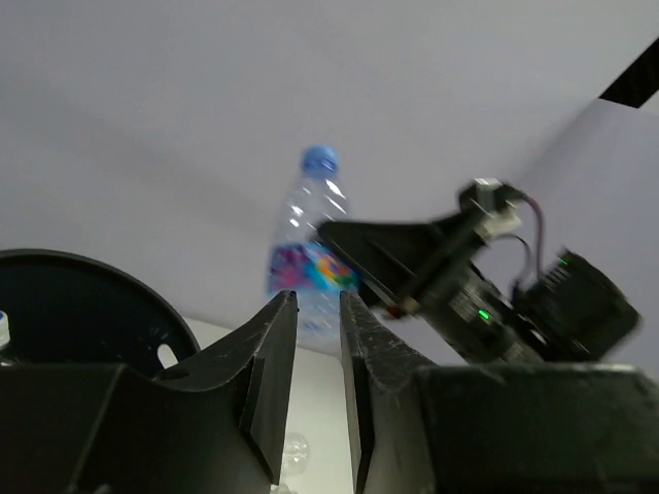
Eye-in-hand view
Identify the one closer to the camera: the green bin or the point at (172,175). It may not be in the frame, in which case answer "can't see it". can't see it
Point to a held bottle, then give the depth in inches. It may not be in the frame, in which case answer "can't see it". (310,220), 12 inches
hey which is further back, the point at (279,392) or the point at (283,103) the point at (283,103)
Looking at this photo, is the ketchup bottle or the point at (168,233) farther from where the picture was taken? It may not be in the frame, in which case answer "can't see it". can't see it
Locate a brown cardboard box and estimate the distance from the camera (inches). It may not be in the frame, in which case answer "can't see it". can't see it
